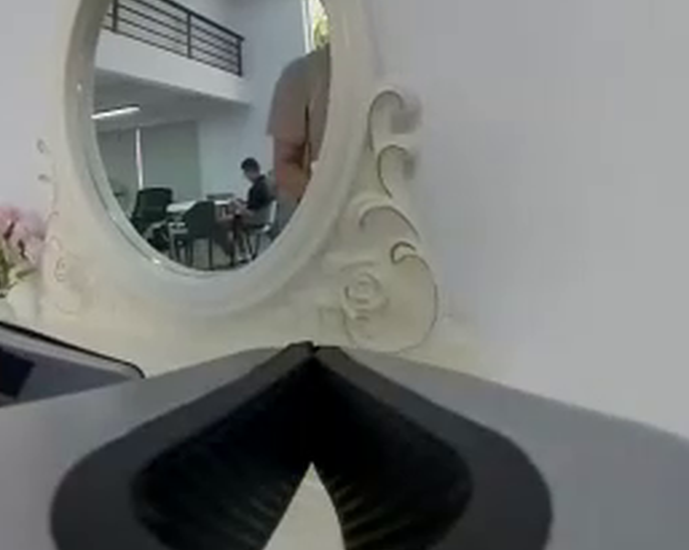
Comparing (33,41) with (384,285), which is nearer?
(384,285)

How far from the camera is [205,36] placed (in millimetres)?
490

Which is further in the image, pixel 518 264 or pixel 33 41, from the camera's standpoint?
pixel 33 41

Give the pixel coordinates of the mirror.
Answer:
(218, 135)

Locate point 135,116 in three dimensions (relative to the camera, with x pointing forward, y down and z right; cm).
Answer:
(55.7, -23.6, -33.4)

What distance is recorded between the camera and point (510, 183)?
444 millimetres

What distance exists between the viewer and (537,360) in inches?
19.50

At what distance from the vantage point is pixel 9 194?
642mm

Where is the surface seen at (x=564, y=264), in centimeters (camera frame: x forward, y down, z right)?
(45.8, -0.3, 25.8)

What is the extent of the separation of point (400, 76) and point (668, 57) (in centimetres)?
33.5

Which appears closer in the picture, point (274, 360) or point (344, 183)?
point (274, 360)

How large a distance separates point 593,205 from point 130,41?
2.323 ft

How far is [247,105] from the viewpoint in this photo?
501 mm

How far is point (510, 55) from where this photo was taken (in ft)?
1.31

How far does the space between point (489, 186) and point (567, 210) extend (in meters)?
0.10

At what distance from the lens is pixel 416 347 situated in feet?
1.58

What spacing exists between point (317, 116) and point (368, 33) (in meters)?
0.12

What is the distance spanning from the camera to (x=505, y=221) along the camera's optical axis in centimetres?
45.8
